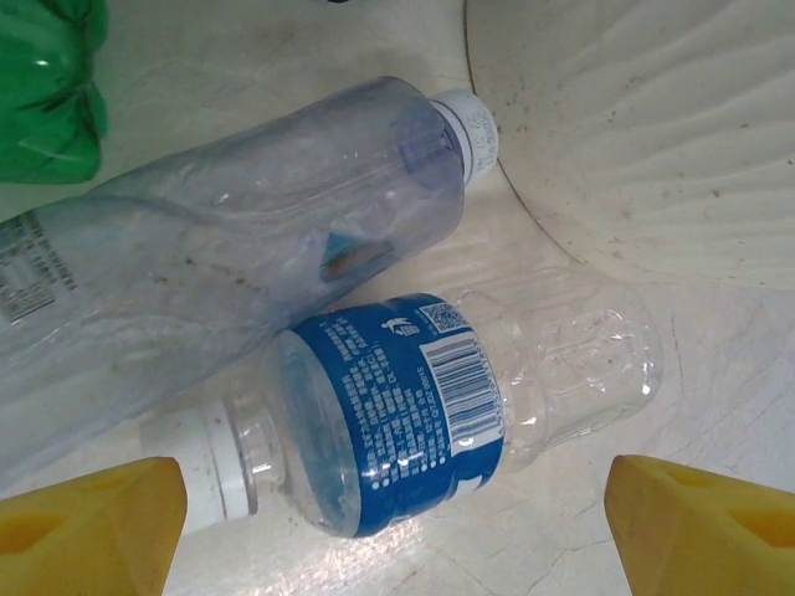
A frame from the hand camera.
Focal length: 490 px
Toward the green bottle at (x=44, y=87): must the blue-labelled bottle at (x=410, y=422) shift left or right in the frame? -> left
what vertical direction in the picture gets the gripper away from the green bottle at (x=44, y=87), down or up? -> down
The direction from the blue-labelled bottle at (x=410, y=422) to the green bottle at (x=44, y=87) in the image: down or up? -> up
